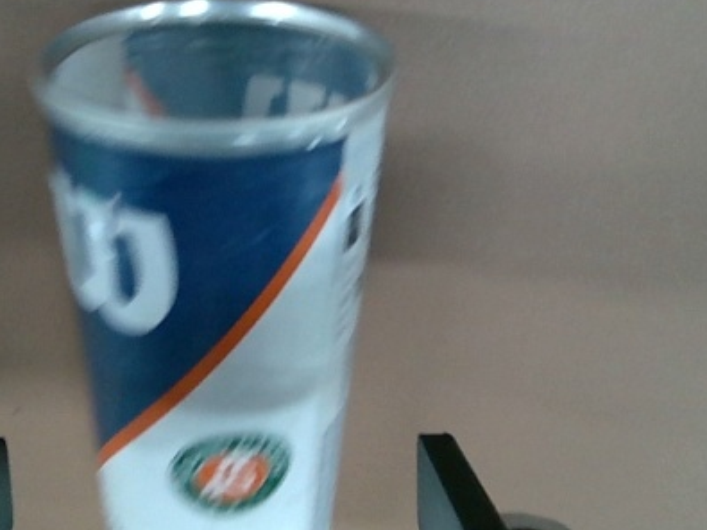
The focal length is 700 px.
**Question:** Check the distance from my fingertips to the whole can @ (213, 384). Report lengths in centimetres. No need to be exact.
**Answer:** 2 cm

